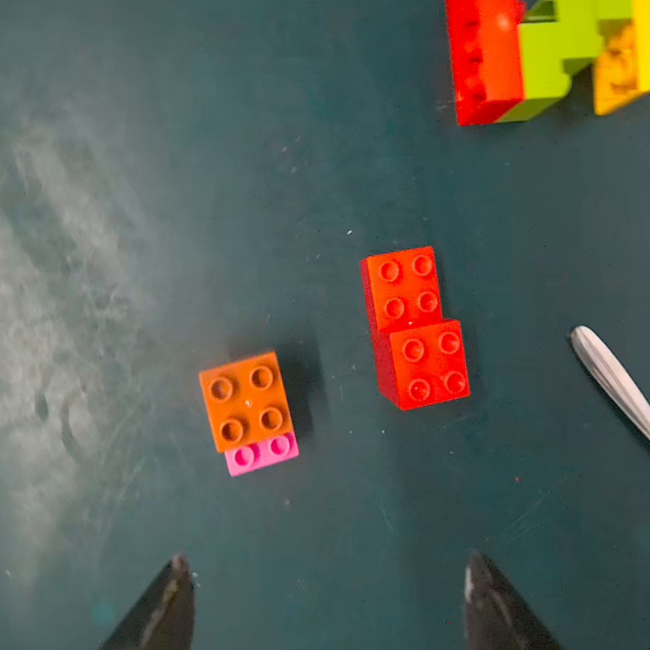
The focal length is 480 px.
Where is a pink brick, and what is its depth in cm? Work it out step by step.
Position in the image: (256, 455)
Edge pixels: (227, 464), (297, 444)
Size in the image = √((297 - 227)² + (464 - 444)²) = 73 px
Actual size ≈ 3.2 cm
Depth = focal length · actual size / size in the image = 480 · 3.2 / 73 = 21.0 cm
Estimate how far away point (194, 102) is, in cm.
23.0
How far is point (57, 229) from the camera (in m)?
0.222
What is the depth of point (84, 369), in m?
0.224
